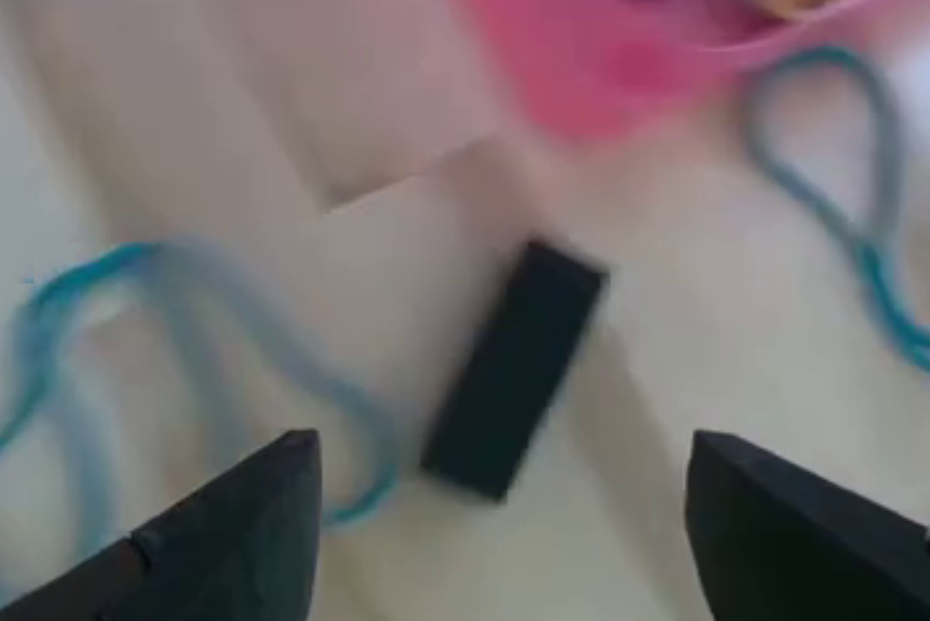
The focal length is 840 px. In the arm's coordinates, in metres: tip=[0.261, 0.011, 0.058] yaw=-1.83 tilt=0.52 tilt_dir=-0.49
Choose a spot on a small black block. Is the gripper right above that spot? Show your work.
Small black block: at (511, 367)
Going straight down, the gripper lands at: (455, 470)
Offset right in the picture ≈ 0.011 m
Offset up in the picture ≈ 0.021 m
Picture right, in the arm's axes = (cos(yaw), sin(yaw)) = (cos(-1.83), sin(-1.83)) = (-0.256, -0.967)
Picture up, in the arm's axes = (-sin(yaw), cos(yaw)) = (0.967, -0.256)
Move = offset right × picture right + offset up × picture up = 0.011 × (-0.256, -0.967) + 0.021 × (0.967, -0.256) = (0.017, -0.016) m
Target = tip + move = (0.261, 0.011) + (0.017, -0.016) = (0.278, -0.005) m
Length of the move = √(0.017² + (-0.016)²) = 0.023 m
Lined up (within 0.02 m)? 0.023 ≥ 0.02, so no
